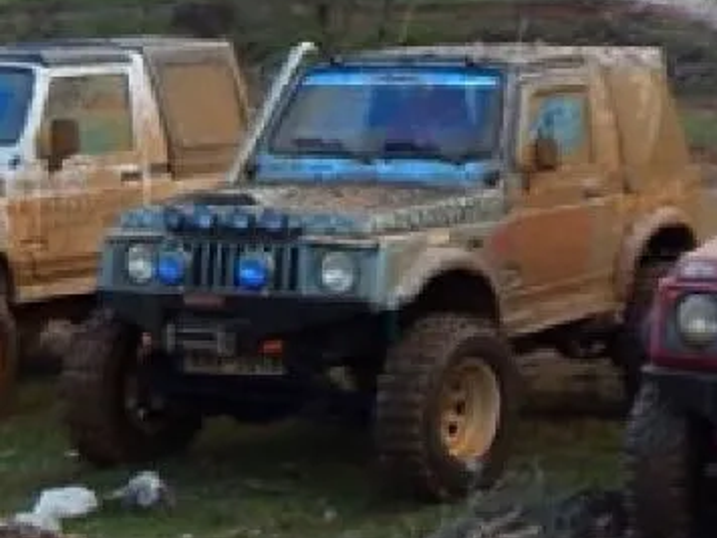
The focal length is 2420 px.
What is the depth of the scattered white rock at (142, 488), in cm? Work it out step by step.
Edges: (109, 496), (167, 495)
Real size ≈ 22.4 cm
Size in the image = √((167 - 109)² + (496 - 495)²) = 58 px
Depth = focal length · real size / size in the image = 2420 · 22.4 / 58 = 934.6 cm
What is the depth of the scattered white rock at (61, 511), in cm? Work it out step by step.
Edges: (19, 526), (93, 490)
Real size ≈ 31.5 cm
Size in the image = √((93 - 19)² + (526 - 490)²) = 82 px
Depth = focal length · real size / size in the image = 2420 · 31.5 / 82 = 929.6 cm
